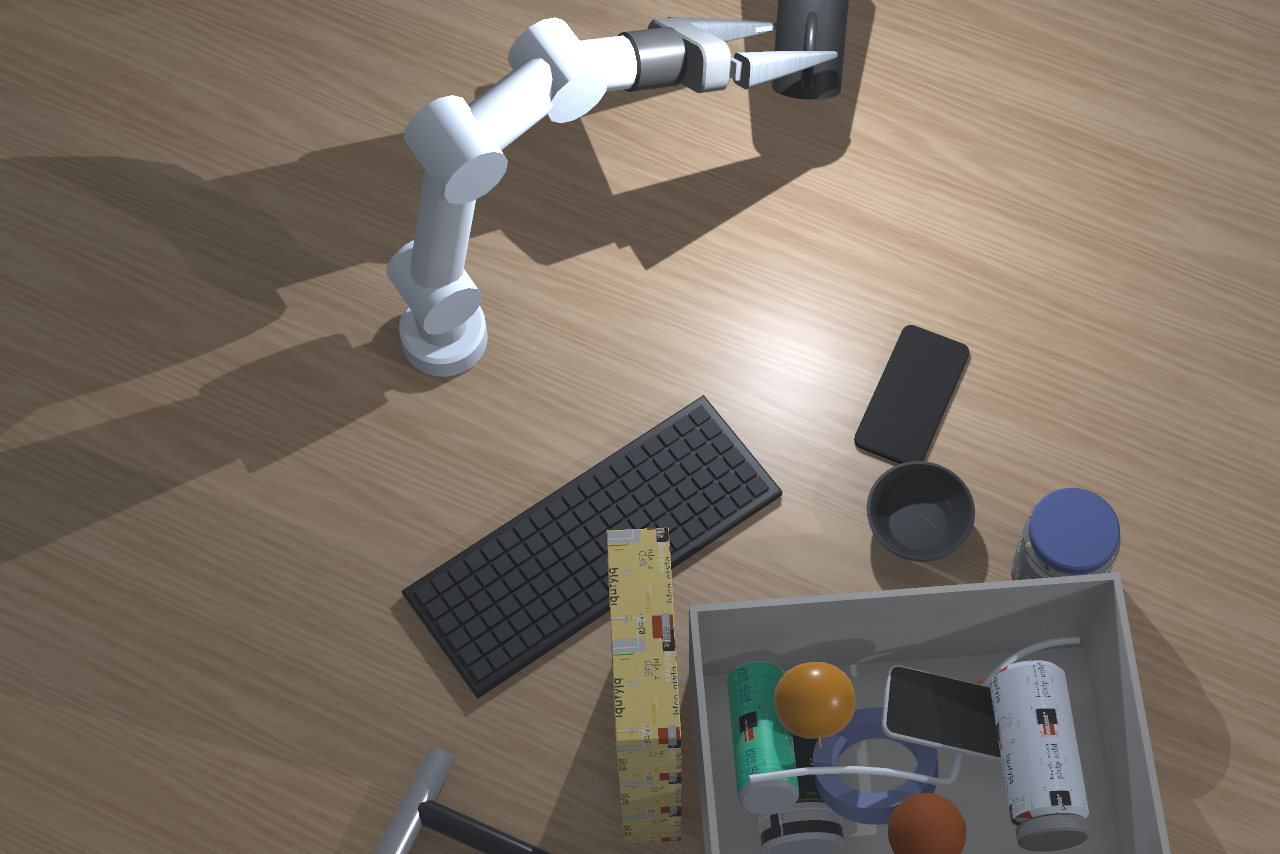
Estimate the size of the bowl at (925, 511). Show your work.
Physical size ≈ 10.3 cm
Endpoints: (867, 511), (974, 511)
Size in the image = 974 - 867 = 107 px
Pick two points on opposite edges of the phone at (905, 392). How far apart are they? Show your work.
Physical size ≈ 7.0 cm
Endpoints: (879, 381), (944, 410)
Size in the image = √((944 - 879)² + (410 - 381)²) = 71 px
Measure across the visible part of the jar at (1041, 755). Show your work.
Physical size ≈ 6.4 cm
Endpoints: (1002, 762), (1077, 749)
Size in the image = √((1077 - 1002)² + (762 - 749)²) = 76 px
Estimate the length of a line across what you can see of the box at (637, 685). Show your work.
Physical size ≈ 5.1 cm
Endpoints: (613, 687), (677, 683)
Size in the image = √((677 - 613)² + (687 - 683)²) = 64 px
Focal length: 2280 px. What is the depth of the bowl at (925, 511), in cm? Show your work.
Depth = focal length · physical size / size in the image = 2280 · 10.3 / 107 = 219.5 cm
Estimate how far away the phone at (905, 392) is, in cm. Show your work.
Depth = focal length · physical size / size in the image = 2280 · 7.0 / 71 = 224.8 cm
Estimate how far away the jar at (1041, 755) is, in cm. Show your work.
Depth = focal length · physical size / size in the image = 2280 · 6.4 / 76 = 192.0 cm
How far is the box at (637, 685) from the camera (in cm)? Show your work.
Depth = focal length · physical size / size in the image = 2280 · 5.1 / 64 = 181.7 cm
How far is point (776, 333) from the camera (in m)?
2.311
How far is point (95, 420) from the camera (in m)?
2.281
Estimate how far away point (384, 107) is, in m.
2.441
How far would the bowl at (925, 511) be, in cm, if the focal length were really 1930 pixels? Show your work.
Depth = focal length · physical size / size in the image = 1930 · 10.3 / 107 = 185.8 cm
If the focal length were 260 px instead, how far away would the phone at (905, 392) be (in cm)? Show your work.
Depth = focal length · physical size / size in the image = 260 · 7.0 / 71 = 25.6 cm
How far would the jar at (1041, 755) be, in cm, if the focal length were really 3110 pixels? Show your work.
Depth = focal length · physical size / size in the image = 3110 · 6.4 / 76 = 261.9 cm
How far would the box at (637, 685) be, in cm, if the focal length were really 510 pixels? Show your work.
Depth = focal length · physical size / size in the image = 510 · 5.1 / 64 = 40.6 cm
